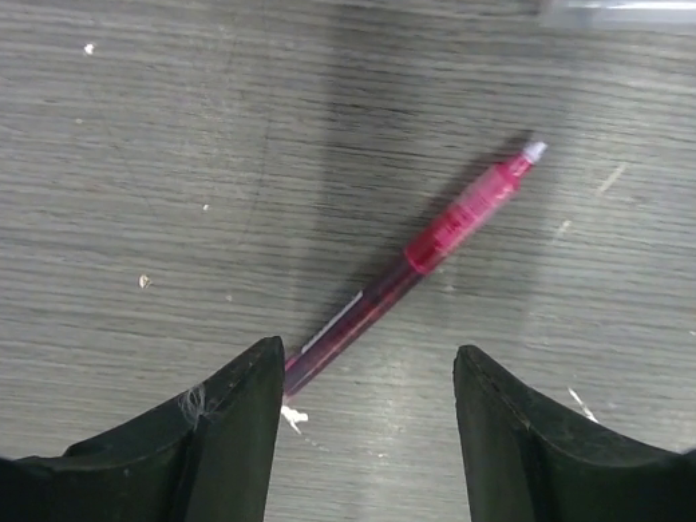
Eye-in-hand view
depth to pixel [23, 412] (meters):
0.198
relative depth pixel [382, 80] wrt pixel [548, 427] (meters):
0.043
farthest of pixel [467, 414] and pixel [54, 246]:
pixel [54, 246]
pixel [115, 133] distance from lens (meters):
0.138
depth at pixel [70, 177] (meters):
0.146
